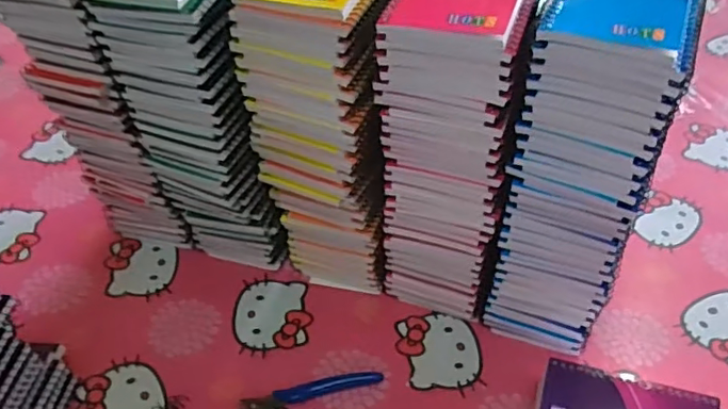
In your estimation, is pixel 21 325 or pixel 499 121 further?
pixel 21 325

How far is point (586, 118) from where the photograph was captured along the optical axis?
0.39m

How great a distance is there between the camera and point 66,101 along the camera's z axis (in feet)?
1.86

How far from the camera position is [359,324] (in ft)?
1.87

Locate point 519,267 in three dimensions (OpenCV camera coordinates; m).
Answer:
(0.128, 0.052, 0.487)

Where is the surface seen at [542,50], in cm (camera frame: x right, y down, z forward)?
(11.0, -9.3, 37.4)

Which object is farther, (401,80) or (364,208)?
(364,208)

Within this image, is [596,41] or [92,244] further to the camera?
[92,244]

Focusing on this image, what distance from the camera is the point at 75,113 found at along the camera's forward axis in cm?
57.7

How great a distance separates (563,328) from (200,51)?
36.1cm

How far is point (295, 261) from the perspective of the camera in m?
0.61

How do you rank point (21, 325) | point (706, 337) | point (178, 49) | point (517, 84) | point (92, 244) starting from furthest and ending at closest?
point (92, 244), point (21, 325), point (706, 337), point (178, 49), point (517, 84)

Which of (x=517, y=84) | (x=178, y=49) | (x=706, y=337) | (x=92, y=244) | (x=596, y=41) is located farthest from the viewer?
(x=92, y=244)

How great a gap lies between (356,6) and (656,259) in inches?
15.58

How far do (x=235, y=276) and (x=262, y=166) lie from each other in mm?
140

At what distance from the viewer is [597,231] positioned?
1.434 feet

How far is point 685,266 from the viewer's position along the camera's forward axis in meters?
0.58

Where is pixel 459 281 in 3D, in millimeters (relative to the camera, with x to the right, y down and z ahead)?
(85, 69, 528)

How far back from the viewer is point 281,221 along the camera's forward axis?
57.0 centimetres

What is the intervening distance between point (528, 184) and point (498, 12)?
123mm

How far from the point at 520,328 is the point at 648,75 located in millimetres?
261

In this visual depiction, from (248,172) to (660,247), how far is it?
1.361 feet

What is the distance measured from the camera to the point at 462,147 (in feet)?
1.43
